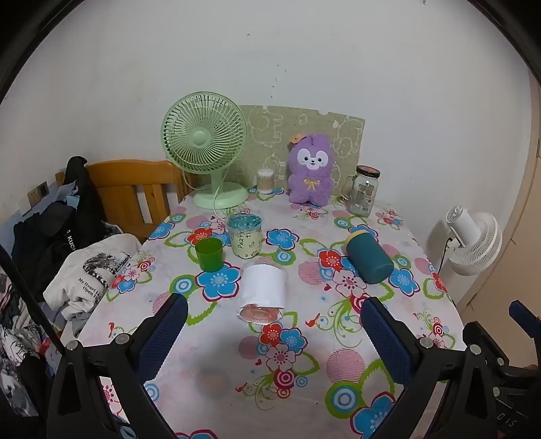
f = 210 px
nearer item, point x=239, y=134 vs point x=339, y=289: point x=339, y=289
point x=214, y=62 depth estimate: 18.7 in
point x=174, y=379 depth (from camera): 8.0 in
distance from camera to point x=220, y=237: 18.5 in
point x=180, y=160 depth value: 18.5 in
